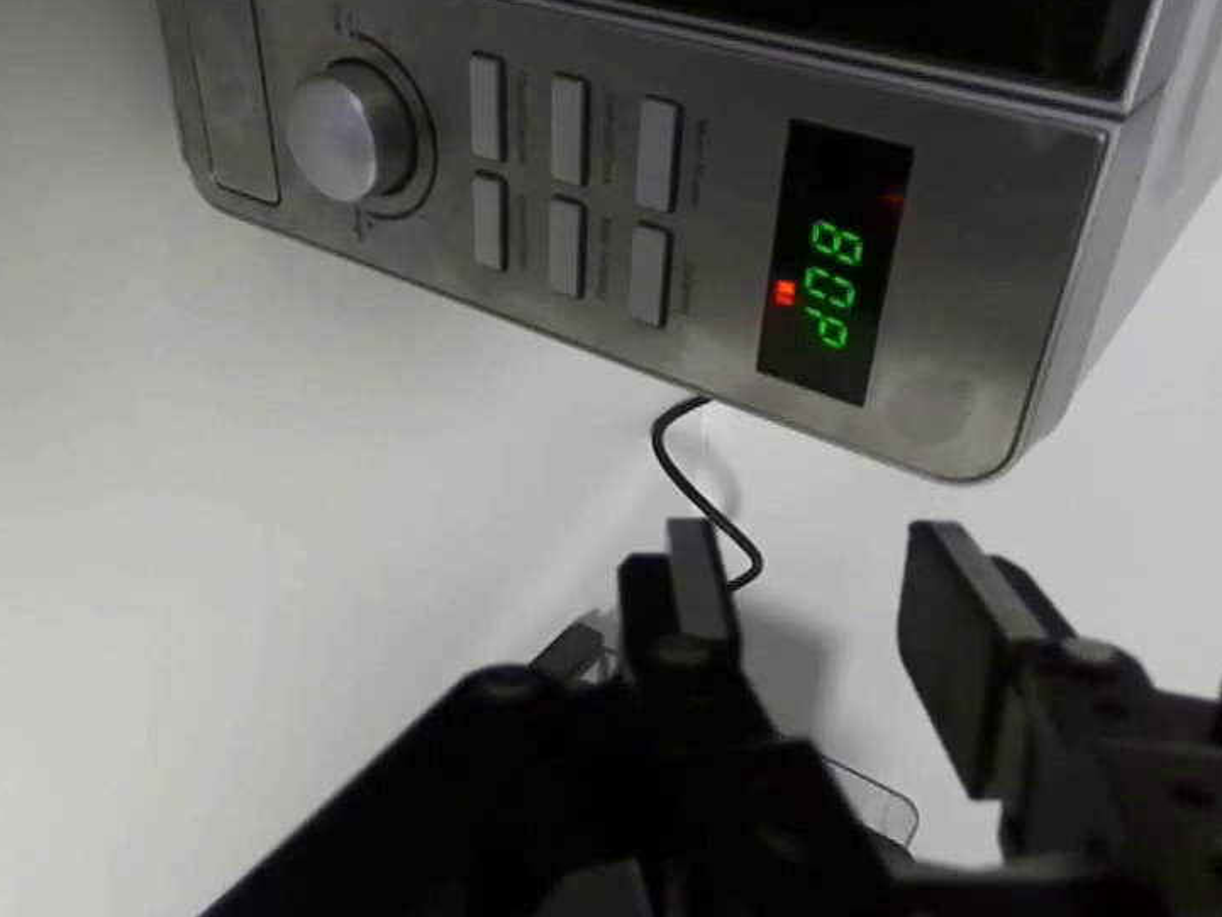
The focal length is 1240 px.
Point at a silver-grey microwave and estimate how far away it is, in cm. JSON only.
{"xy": [978, 270], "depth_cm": 21.3}
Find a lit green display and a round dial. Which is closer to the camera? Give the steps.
Lit green display: pixel (834, 263), depth: about 23.1 cm
Round dial: pixel (351, 129), depth: about 27.5 cm
Comparison: 23.1 < 27.5
Answer: lit green display
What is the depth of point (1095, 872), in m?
0.11
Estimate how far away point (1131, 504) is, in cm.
67.9
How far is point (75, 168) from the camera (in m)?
0.33
